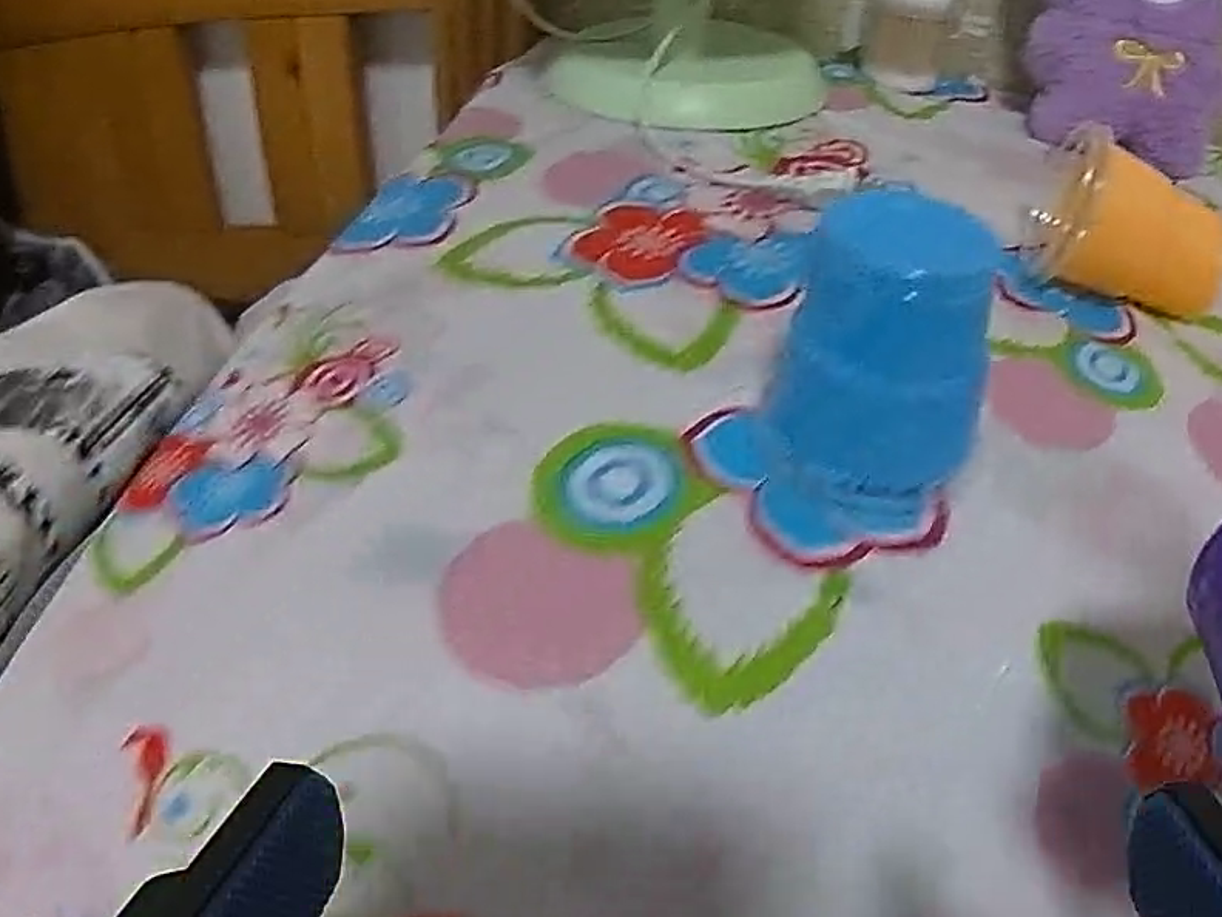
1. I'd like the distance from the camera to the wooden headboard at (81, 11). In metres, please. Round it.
about 0.58 metres
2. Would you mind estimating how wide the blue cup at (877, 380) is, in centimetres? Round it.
about 6 centimetres
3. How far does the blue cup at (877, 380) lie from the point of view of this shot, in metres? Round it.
about 0.26 metres
